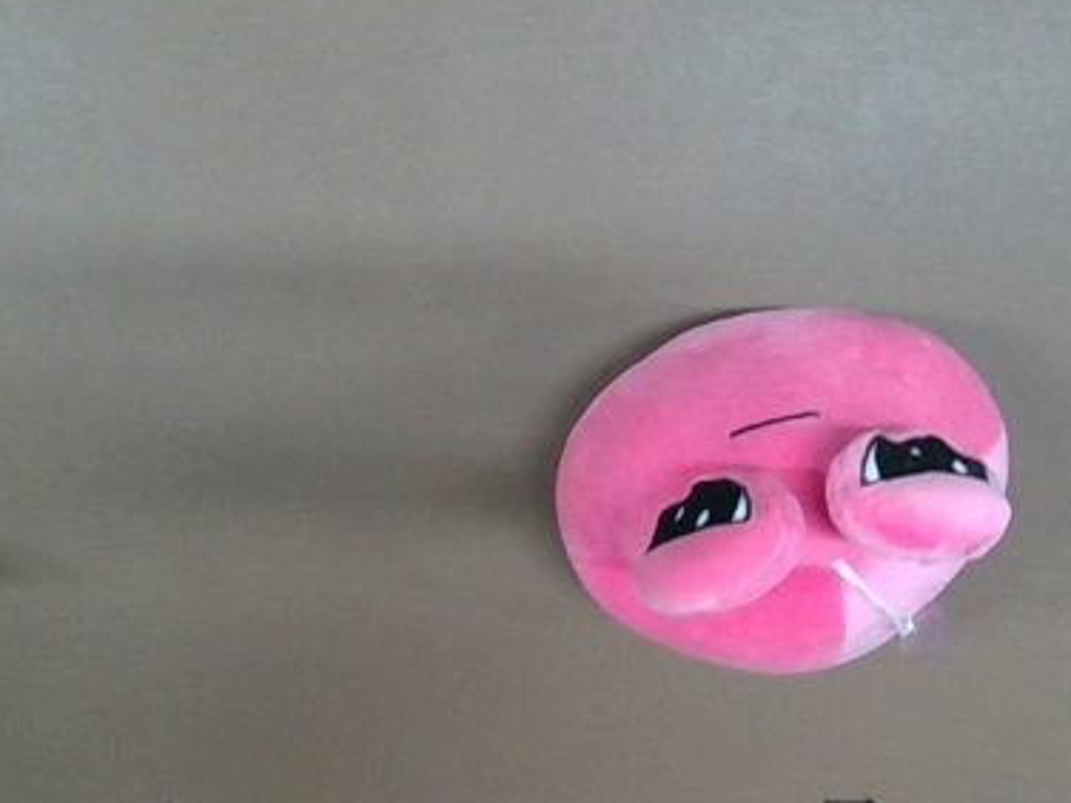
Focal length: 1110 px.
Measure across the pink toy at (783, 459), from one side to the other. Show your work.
Physical span ~ 14.7 cm
Opposite edges: (783, 311), (783, 670)
Span in the image = 670 - 311 = 359 px
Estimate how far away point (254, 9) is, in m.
0.519
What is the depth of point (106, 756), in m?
0.623
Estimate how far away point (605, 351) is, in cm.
54.1
